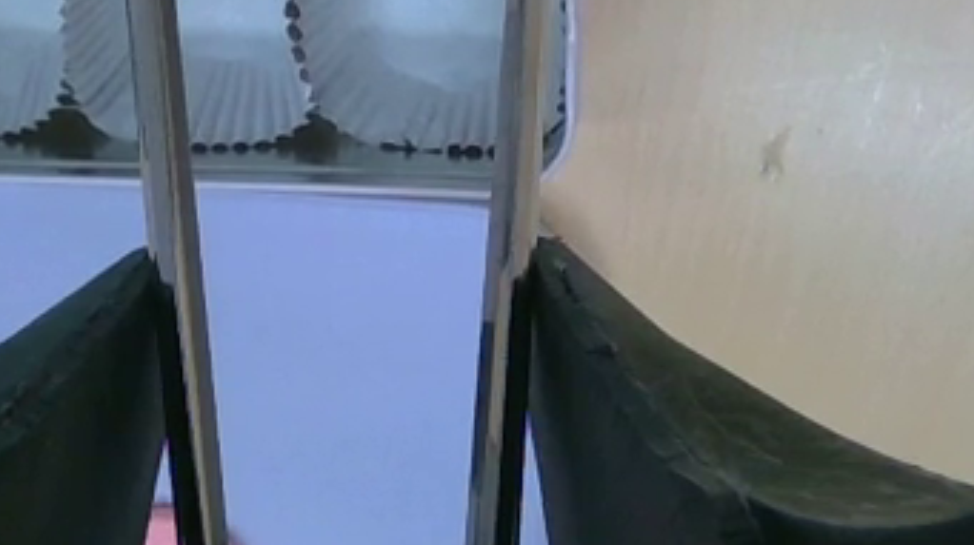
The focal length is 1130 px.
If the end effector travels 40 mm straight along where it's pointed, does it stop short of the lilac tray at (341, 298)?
Yes.
